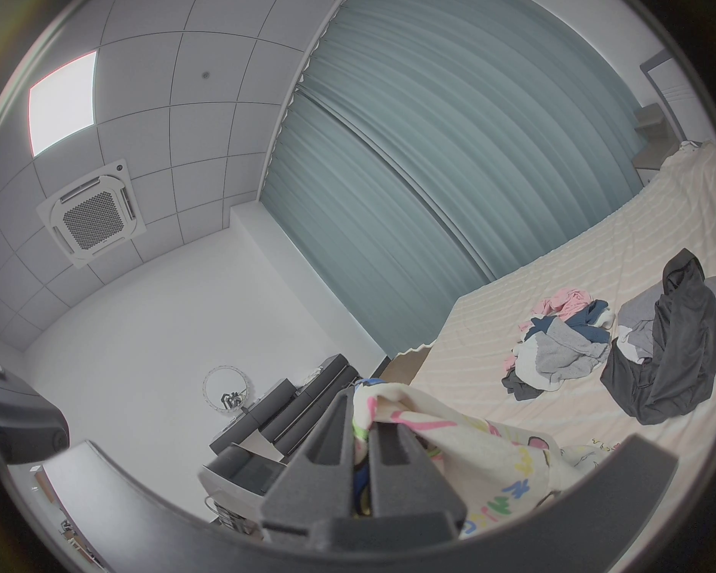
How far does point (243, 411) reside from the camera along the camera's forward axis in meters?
1.692

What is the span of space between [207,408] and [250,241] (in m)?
2.033

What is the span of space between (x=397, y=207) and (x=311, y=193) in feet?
3.293

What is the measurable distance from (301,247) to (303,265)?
0.240 metres

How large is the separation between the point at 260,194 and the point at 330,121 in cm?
157.6

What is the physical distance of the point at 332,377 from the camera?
2.064 m

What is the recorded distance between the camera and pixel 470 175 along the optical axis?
1.111 m

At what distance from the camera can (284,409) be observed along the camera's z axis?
167.8cm

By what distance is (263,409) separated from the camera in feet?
5.160

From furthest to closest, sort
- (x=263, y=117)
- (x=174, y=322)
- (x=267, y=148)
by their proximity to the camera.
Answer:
(x=267, y=148), (x=174, y=322), (x=263, y=117)

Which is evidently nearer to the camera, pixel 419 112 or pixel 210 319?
pixel 419 112

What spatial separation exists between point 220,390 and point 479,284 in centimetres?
269.3

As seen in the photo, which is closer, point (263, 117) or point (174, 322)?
point (263, 117)

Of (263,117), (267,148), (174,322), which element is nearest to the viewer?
(263,117)

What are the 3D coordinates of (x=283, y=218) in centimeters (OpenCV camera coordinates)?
(-98.6, -90.7, 244.9)

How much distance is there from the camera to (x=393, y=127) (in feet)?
3.980

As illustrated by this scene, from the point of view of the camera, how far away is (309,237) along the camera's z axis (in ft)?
7.629

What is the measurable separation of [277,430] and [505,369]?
192.7 centimetres

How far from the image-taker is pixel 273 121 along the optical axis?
1650 mm

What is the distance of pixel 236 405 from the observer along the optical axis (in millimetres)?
1698

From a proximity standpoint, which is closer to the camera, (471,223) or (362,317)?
(471,223)

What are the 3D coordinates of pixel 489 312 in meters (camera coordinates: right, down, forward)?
(0.709, 0.137, 0.940)

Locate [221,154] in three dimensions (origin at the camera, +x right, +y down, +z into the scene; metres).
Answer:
(-1.422, -1.380, 1.567)
